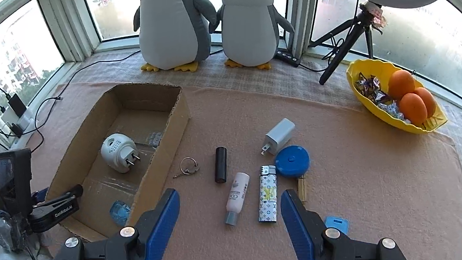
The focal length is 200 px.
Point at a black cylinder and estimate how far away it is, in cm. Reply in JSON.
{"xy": [220, 164], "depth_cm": 28.5}
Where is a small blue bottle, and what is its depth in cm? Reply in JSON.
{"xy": [120, 212], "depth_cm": 24.4}
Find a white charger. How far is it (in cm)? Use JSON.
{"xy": [279, 135], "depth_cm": 28.3}
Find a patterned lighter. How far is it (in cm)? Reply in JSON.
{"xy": [268, 196], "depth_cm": 25.8}
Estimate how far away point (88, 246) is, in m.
0.06
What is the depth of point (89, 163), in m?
0.30
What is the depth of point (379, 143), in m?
0.30
